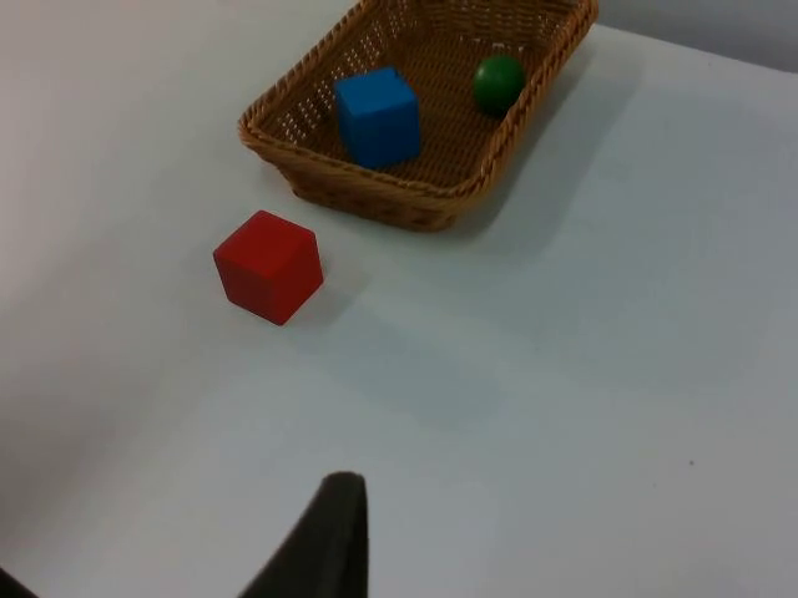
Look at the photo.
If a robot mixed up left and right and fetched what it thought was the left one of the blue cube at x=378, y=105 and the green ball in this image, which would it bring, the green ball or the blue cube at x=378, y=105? the green ball
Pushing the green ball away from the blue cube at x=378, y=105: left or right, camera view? right
